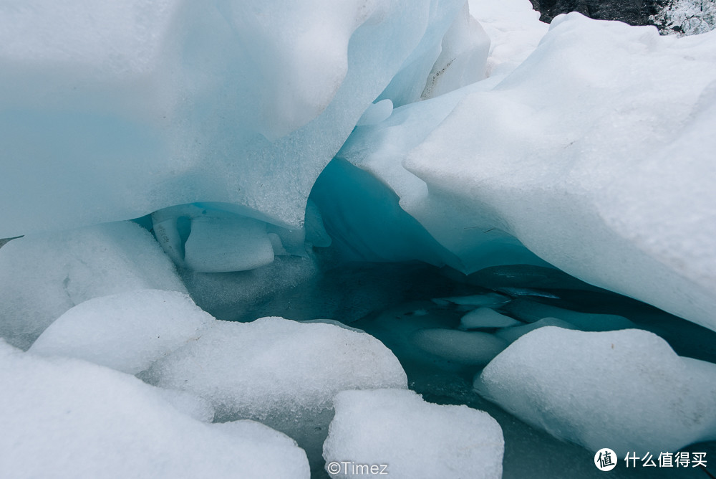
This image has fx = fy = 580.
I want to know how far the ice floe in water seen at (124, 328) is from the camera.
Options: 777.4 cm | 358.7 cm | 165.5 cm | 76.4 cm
165.5 cm
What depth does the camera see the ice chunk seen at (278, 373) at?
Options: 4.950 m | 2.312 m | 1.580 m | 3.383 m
1.580 m
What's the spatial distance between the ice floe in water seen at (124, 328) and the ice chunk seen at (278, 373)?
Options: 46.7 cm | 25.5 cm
46.7 cm
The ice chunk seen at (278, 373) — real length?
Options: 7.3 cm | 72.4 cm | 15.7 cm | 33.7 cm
72.4 cm
